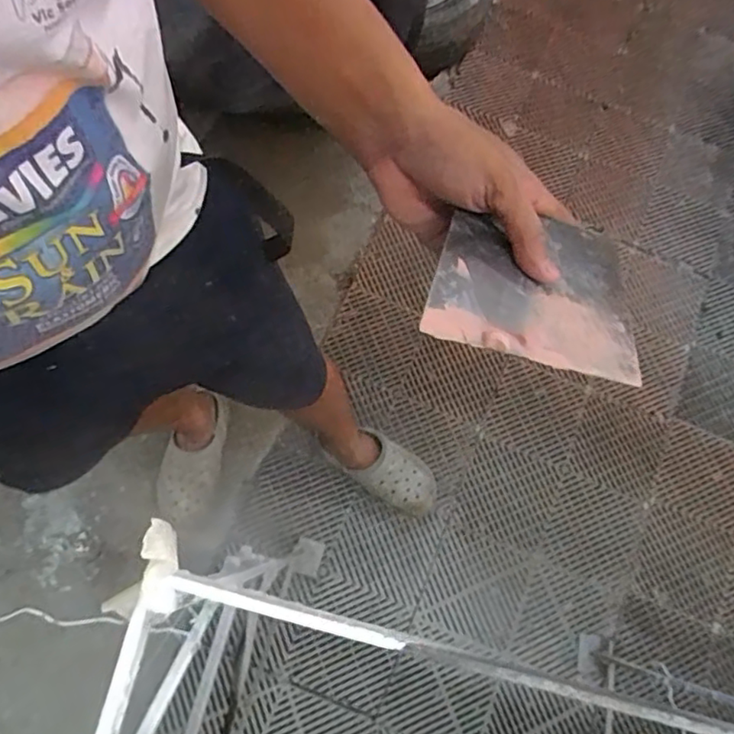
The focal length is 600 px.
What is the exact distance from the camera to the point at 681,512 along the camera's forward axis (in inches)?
47.88

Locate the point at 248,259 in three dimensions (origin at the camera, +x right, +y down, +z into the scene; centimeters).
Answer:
(-11.5, -10.6, 59.4)

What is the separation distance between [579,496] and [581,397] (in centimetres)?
21.6

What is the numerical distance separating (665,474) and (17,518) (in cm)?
131.3

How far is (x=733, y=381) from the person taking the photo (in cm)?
129.7

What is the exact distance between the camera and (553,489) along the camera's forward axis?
1247mm

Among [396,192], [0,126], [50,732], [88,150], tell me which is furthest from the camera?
[50,732]

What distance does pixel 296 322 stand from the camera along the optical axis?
2.408 feet

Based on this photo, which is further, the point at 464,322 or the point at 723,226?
the point at 723,226

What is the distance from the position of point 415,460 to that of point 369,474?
10.9cm

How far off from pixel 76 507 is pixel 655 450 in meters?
1.199

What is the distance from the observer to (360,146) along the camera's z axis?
36.7 cm

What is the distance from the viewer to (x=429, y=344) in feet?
4.384

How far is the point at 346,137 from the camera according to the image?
0.370m

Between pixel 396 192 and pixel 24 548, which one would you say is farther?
pixel 24 548

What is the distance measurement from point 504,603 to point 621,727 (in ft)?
0.986

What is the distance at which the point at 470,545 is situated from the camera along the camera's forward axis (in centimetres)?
122.0

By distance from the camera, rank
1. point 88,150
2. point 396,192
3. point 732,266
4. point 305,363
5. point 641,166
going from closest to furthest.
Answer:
point 88,150
point 396,192
point 305,363
point 732,266
point 641,166

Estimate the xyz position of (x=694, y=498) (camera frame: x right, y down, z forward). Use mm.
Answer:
(691, 277, 1220)

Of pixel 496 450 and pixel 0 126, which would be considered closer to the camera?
pixel 0 126

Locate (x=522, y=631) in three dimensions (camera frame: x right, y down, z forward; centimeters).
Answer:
(30.5, 51.7, 115.8)

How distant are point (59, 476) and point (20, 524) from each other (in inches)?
22.42

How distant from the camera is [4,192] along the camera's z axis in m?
0.295
